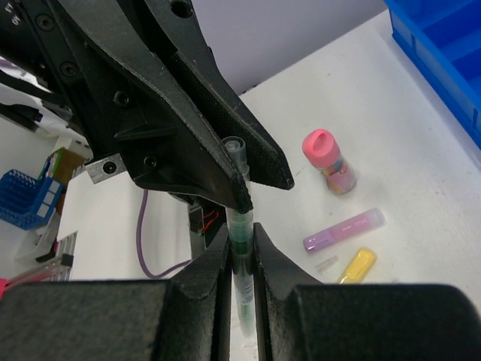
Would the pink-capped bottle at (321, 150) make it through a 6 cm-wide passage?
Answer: yes
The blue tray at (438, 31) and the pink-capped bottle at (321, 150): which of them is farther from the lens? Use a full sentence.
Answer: Between the blue tray at (438, 31) and the pink-capped bottle at (321, 150), the more distant from the lens is the blue tray.
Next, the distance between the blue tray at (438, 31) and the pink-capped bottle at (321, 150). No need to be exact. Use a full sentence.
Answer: The distance from the blue tray at (438, 31) to the pink-capped bottle at (321, 150) is 28 cm.
